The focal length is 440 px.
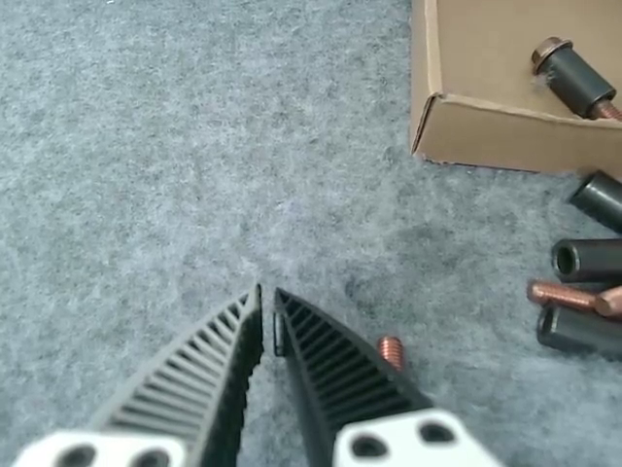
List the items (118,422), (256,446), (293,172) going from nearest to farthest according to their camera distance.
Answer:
1. (118,422)
2. (256,446)
3. (293,172)

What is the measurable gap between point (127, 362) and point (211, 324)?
0.07 metres

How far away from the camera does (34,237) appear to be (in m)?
0.18

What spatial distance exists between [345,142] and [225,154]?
0.05 metres

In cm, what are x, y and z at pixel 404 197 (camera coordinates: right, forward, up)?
(3.9, 18.3, 1.7)

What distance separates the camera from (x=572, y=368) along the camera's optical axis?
15.4 centimetres

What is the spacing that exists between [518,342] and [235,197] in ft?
0.40

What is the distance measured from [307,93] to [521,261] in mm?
122

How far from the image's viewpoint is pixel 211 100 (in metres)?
0.21

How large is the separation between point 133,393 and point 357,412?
0.04 m

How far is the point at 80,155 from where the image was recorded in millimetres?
197

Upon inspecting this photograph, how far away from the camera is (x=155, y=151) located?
0.645ft

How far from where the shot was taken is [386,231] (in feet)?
0.58

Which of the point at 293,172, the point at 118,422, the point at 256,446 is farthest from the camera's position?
the point at 293,172

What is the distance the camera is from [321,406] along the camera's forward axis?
0.09 m

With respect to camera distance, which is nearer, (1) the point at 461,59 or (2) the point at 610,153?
(2) the point at 610,153

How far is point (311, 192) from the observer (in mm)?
183

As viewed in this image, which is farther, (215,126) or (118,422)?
(215,126)

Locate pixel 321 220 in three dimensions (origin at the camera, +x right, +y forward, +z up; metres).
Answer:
(0.004, 0.178, 0.007)

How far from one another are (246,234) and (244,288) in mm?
22

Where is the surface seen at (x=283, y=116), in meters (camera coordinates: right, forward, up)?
(-0.013, 0.203, 0.056)

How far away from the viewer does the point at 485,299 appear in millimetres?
163
